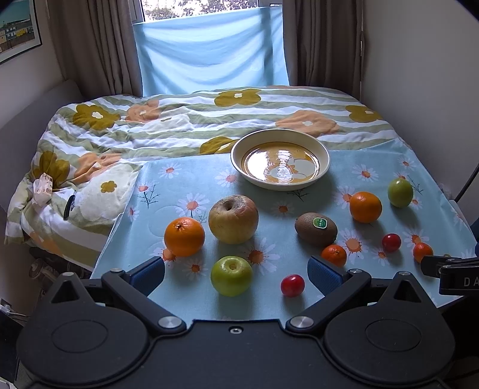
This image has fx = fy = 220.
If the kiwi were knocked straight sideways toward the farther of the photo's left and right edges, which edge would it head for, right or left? Left.
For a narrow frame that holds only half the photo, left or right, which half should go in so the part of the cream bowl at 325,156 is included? Right.
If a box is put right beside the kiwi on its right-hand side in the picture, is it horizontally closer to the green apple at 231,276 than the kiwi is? No.
